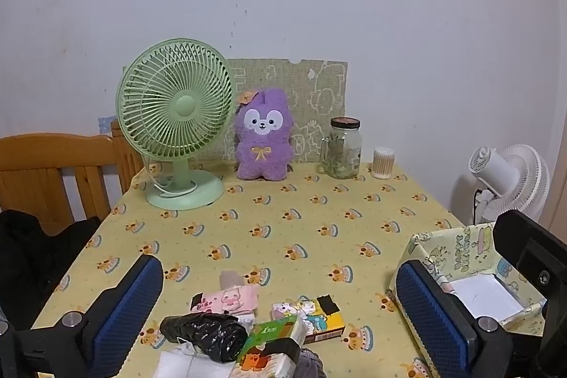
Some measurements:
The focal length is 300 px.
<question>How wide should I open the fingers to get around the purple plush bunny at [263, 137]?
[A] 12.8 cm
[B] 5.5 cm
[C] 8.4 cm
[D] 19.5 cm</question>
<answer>A</answer>
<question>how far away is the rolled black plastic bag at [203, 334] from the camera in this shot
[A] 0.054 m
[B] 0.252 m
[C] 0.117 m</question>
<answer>B</answer>
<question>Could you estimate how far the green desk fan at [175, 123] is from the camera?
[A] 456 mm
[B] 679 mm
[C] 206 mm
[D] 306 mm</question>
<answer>A</answer>
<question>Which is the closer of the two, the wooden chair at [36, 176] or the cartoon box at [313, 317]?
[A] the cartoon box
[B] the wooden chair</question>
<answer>A</answer>
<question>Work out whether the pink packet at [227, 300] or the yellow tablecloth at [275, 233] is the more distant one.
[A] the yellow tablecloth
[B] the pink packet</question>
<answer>A</answer>
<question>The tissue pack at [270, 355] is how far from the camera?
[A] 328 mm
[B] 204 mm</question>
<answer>B</answer>
